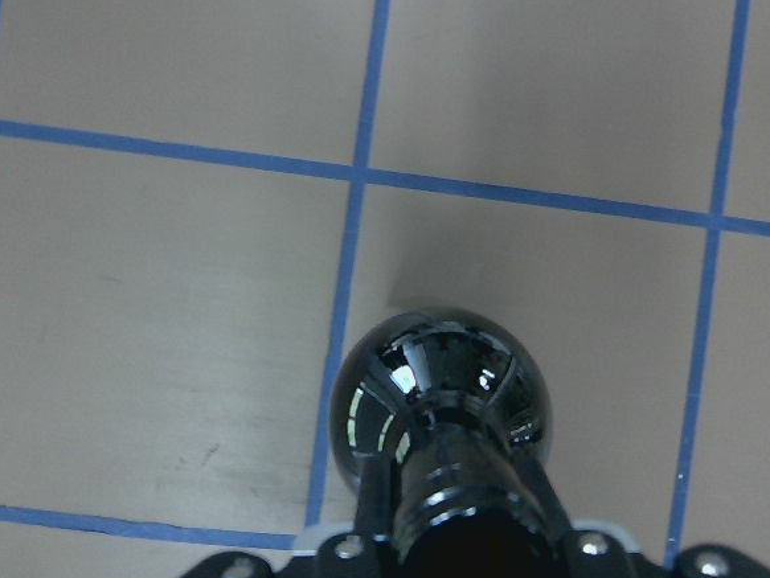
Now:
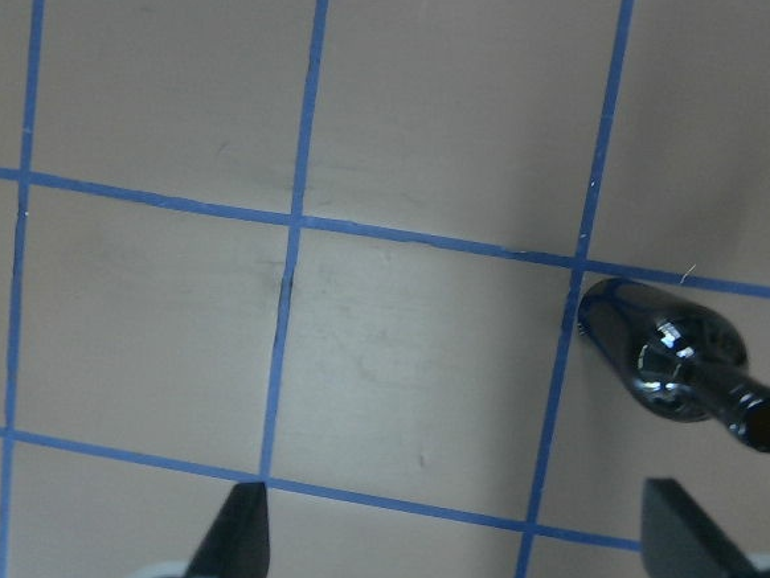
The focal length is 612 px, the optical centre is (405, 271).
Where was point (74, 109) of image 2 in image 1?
[4, 406]
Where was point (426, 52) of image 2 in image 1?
hidden
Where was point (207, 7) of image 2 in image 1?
[194, 273]
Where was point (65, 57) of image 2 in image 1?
out of view
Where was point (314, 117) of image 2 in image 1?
hidden
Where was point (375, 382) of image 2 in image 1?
out of view
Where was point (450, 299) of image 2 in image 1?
out of view
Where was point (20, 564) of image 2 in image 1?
out of view
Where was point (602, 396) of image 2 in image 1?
out of view
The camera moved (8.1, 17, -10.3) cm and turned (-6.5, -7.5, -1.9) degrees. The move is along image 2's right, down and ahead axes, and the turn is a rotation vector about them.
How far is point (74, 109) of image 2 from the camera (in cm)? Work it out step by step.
Match in image 1: (4, 406)
Lens distortion: small
With the camera's turn undone = (4, 406) rotated by (6.5, 7.5, 1.9) degrees = (113, 317)
Shift in y = 317 − 109 = 208 px
Pixels from centre = 317 − 271 = 46 px
Depth = (focal length × move down − pixels from centre × move ahead) / shift = (612 × 17 − 46 × (-10.3)) / 208 = (10404 − (-473.8)) / 208 = 10877.8 / 208 = 52.3 cm
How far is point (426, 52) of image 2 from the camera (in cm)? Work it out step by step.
Match in image 1: hidden, so can't triangulate
Depth ≈ 49.6 cm
